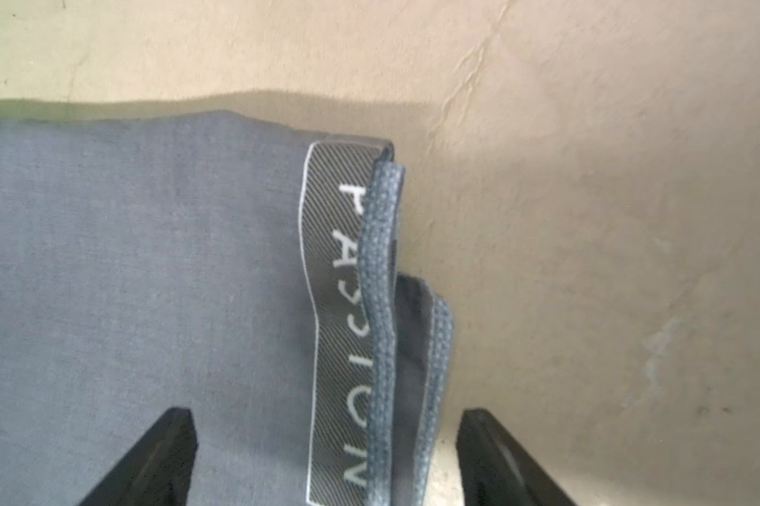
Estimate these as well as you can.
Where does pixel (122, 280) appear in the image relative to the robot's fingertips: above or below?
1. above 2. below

1

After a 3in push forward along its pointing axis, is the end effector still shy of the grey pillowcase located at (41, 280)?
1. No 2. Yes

1

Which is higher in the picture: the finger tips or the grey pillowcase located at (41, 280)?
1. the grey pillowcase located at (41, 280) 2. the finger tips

1

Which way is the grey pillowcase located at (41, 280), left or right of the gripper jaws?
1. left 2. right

1

